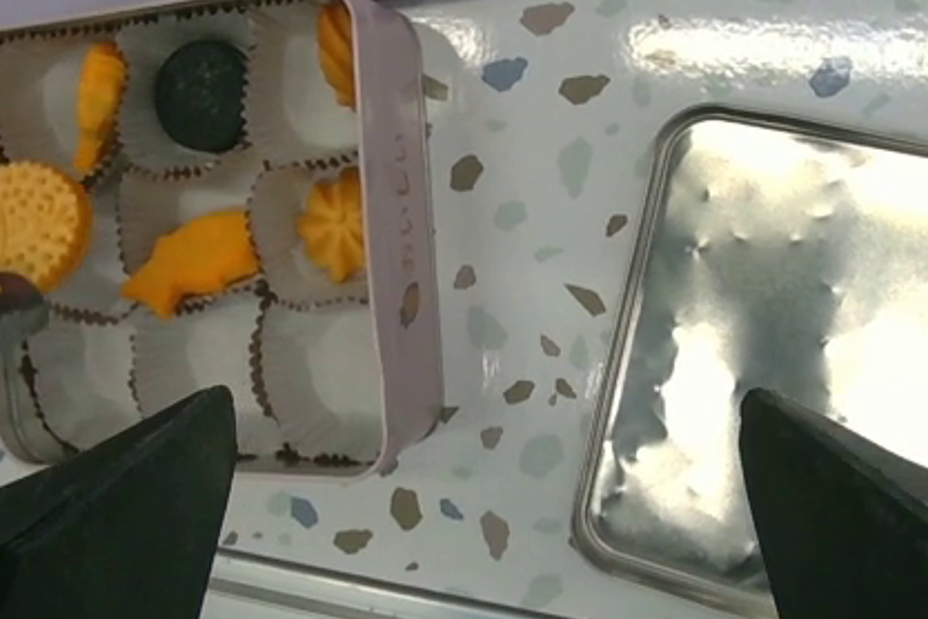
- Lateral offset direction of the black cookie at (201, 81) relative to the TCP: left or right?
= left
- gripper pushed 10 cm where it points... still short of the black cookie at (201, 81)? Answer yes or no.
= yes
